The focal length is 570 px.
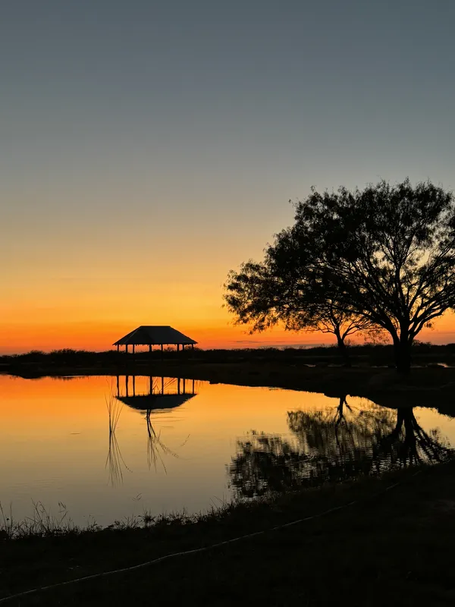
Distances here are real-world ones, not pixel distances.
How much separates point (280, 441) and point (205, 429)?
4205 millimetres

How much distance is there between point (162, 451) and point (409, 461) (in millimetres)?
7786

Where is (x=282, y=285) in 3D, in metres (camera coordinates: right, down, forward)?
(3.60, -1.17, 37.12)

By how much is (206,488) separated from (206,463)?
3011mm

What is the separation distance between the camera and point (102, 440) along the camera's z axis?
70.3 ft

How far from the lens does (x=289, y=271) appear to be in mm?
36031

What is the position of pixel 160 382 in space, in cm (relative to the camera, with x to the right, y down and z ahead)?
(-581, 686, 4909)

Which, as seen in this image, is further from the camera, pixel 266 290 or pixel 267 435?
pixel 266 290

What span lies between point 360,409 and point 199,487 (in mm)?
17458

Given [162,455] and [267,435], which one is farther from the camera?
[267,435]

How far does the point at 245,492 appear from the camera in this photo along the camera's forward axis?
43.7 feet

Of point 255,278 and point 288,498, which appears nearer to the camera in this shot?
point 288,498

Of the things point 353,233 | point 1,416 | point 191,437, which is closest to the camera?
point 191,437

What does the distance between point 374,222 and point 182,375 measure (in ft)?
83.3

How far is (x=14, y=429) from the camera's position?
24.2 metres

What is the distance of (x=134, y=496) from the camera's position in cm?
1346

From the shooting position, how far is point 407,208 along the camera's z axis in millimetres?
34969

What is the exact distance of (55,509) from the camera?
1249 centimetres

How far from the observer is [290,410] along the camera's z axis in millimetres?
29438

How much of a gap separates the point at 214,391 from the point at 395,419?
17867mm

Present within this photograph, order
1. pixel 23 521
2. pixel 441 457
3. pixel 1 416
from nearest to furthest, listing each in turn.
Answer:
pixel 23 521 → pixel 441 457 → pixel 1 416

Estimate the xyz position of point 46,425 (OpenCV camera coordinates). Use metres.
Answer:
(-8.08, 5.44, 25.34)

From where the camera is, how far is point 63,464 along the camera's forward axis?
17234 millimetres
